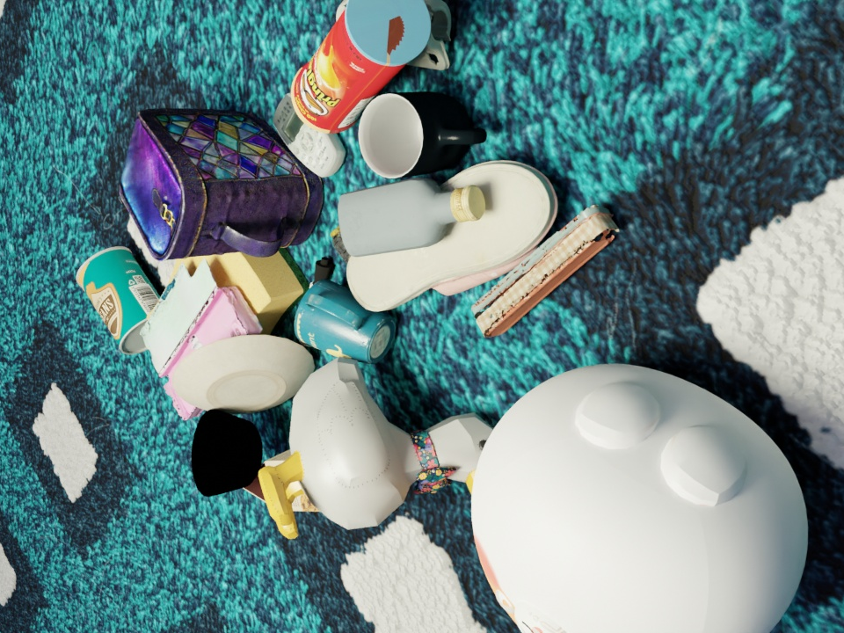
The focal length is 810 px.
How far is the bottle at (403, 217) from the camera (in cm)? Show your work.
Edges: (338, 226), (485, 201)
True span: about 15.4 cm
Span in pixels = sqrt((485 - 338)^2 + (226 - 201)^2) = 149 px
Distance from the camera = focal length * true span / span in pixels = 810 * 15.4 / 149 = 83.7 cm
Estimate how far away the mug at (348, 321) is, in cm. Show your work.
Edges: (298, 302), (391, 346)
True span: about 12.4 cm
Span in pixels = sqrt((391 - 298)^2 + (346 - 302)^2) = 103 px
Distance from the camera = focal length * true span / span in pixels = 810 * 12.4 / 103 = 97.5 cm
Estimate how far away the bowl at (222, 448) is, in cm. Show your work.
Edges: (216, 409), (216, 494)
True span: about 11.5 cm
Span in pixels = 494 - 409 = 85 px
Distance from the camera = focal length * true span / span in pixels = 810 * 11.5 / 85 = 109.6 cm
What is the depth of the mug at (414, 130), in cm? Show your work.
Edges: (357, 134), (486, 134)
True span: about 13.3 cm
Span in pixels = 486 - 357 = 129 px
Distance from the camera = focal length * true span / span in pixels = 810 * 13.3 / 129 = 83.5 cm
